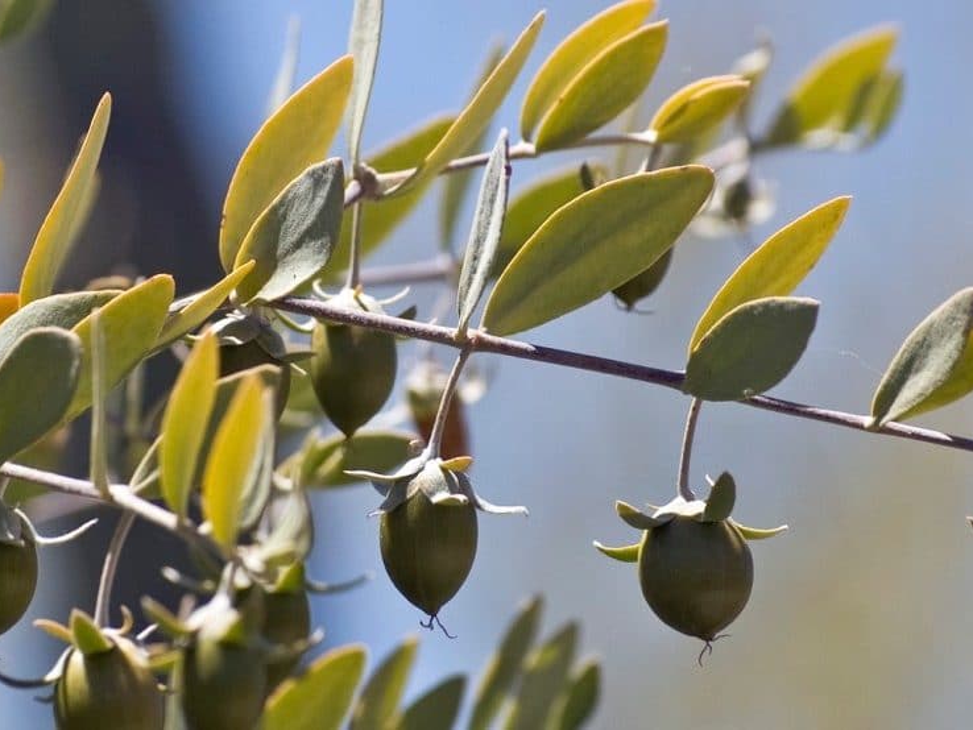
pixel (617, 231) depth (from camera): 34 centimetres.
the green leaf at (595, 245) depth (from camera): 35 centimetres.
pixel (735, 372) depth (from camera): 34 centimetres.
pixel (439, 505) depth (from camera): 35 centimetres.
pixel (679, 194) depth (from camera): 34 centimetres.
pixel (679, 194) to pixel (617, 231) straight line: 1 centimetre.
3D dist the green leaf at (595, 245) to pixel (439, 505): 4 centimetres.
